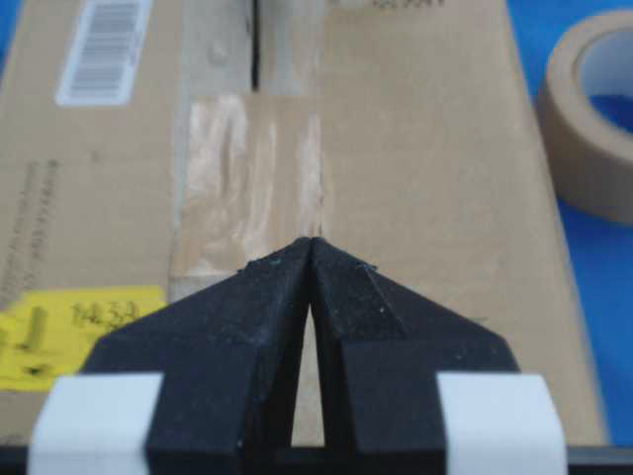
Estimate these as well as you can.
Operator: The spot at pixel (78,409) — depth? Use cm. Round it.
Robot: about 6 cm
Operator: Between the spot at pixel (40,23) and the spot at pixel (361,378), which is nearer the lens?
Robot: the spot at pixel (361,378)
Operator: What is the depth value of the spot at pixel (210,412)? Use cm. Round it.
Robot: about 6 cm
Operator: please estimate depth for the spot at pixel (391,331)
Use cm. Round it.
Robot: about 8 cm
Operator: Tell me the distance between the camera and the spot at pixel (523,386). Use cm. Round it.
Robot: about 6 cm
